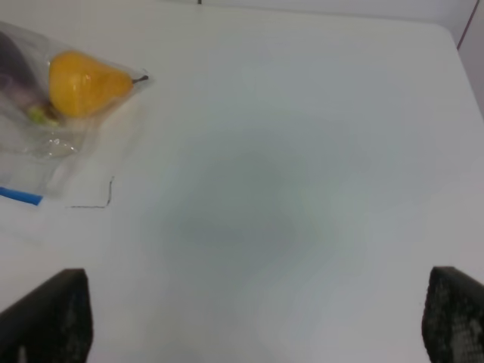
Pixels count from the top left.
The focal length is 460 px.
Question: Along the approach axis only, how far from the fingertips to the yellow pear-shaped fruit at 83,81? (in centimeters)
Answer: 41.5 centimeters

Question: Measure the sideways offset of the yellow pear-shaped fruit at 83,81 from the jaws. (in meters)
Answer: 0.164 meters left

